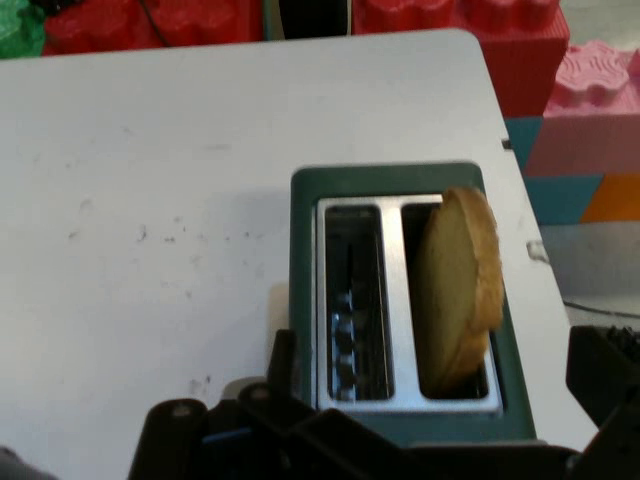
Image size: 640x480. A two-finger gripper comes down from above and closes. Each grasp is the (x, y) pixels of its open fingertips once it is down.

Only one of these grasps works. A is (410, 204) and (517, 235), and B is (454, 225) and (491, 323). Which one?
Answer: A

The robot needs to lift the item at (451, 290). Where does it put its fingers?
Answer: [[434, 267], [509, 265]]

